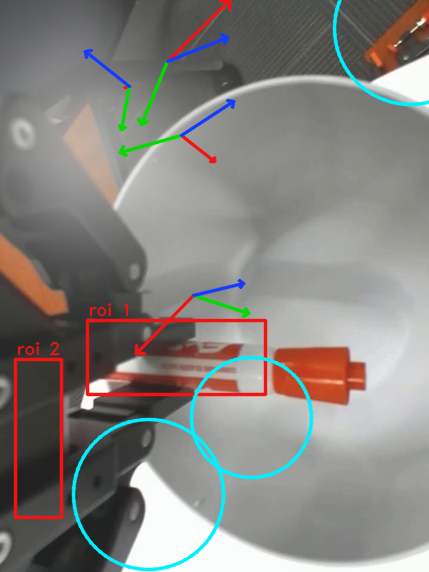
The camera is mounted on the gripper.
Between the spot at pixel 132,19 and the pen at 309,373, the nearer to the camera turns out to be the pen at 309,373.
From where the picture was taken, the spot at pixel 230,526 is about 172 mm away.
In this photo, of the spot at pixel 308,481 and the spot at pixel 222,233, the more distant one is the spot at pixel 222,233.
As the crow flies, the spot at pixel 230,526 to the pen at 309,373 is 82 mm.
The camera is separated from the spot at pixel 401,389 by 189 mm.
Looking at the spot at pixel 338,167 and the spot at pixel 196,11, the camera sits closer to the spot at pixel 338,167.
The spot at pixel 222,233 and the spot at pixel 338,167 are 66 mm apart.
